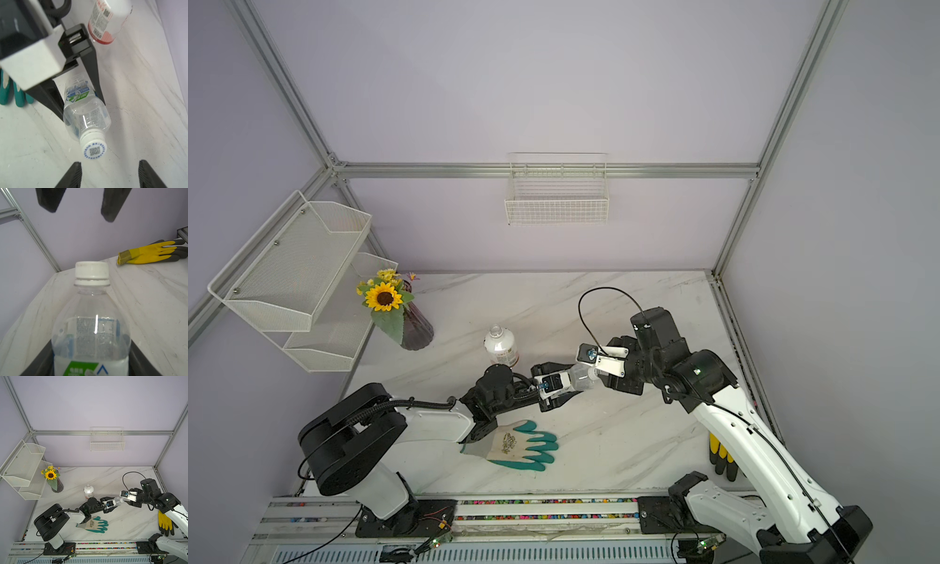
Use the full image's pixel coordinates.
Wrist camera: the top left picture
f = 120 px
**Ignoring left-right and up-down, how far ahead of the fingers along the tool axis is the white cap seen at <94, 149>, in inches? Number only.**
1.1

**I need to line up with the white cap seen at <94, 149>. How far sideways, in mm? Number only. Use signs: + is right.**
-17

